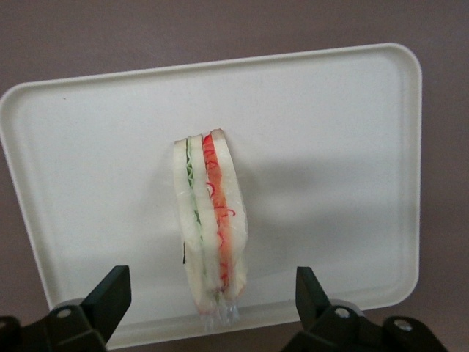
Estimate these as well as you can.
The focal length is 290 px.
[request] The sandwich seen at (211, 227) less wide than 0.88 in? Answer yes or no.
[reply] no
